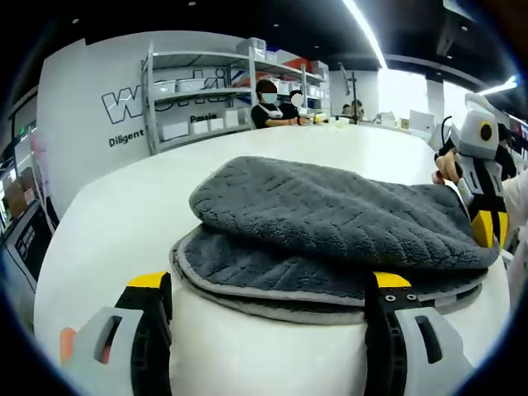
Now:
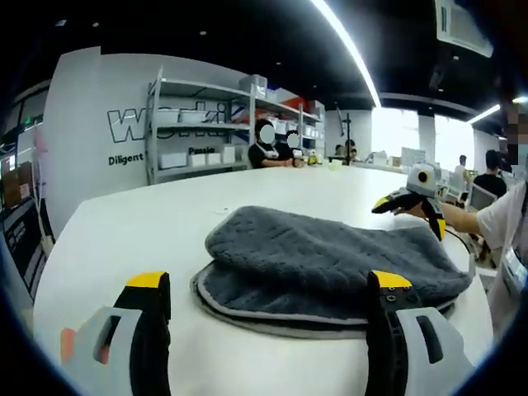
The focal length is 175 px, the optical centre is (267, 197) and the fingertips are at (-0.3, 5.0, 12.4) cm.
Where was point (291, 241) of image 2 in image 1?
[292, 192]
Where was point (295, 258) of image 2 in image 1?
[299, 213]
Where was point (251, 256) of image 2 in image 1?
[241, 214]
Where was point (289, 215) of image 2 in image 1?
[290, 164]
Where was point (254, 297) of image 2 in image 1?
[244, 267]
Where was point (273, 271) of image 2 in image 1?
[269, 231]
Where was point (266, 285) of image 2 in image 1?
[259, 250]
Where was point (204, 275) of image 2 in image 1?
[186, 241]
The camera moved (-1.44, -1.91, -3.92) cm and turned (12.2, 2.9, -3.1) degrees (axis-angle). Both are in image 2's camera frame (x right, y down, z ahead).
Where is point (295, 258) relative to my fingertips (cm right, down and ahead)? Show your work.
In image 1: (299, 213)
Lens distortion: small
Without the rotation = (299, 213) rotated by (-12.2, -2.9, 3.1) degrees = (289, 253)
Disparity in x = 289 − 295 = -6 px, too small to triangulate
Estimated depth ≈ 16.6 cm
Right of the camera ≈ 2.8 cm
Down from the camera ≈ 6.1 cm
From the fingertips = (right, down, depth) − fingertips = (2.8, 6.1, 16.6) − (-0.3, 5.0, 12.4) = (3.1, 1.1, 4.2) cm
Between the fingers? no
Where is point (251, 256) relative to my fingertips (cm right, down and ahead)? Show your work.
In image 1: (241, 214)
Lens distortion: small
Without the rotation = (241, 214) rotated by (-12.2, -2.9, 3.1) degrees = (228, 252)
Disparity in x = 228 − 251 = -23 px
Pixels from centre = 228 − 267 = -39 px
Depth = (focal length × move right − pixels from centre × move ahead) / disparity = (175 × (-1.44) − (-39) × (-3.92)) / (-23) = (-252 − 152.88) / (-23) = -404.88 / (-23) = 17.6 cm
Right of the camera ≈ -1.7 cm
Down from the camera ≈ 6.2 cm
From the fingertips = (right, down, depth) − fingertips = (-1.7, 6.2, 17.6) − (-0.3, 5.0, 12.4) = (-1.4, 1.2, 5.2) cm
Between the fingers? no
